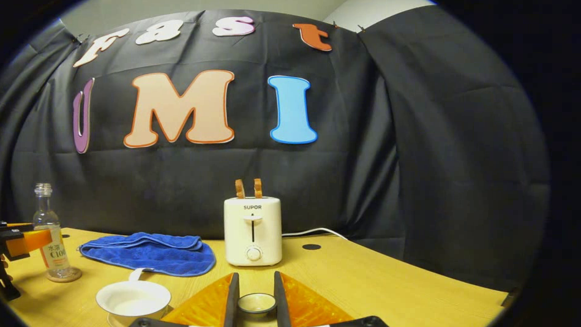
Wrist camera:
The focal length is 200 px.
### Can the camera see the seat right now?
no

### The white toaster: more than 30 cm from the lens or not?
yes

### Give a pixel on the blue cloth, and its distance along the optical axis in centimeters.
column 145, row 252, 36 cm

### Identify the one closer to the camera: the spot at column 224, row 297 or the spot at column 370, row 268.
spot at column 224, row 297

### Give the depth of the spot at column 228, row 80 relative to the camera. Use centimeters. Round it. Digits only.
69

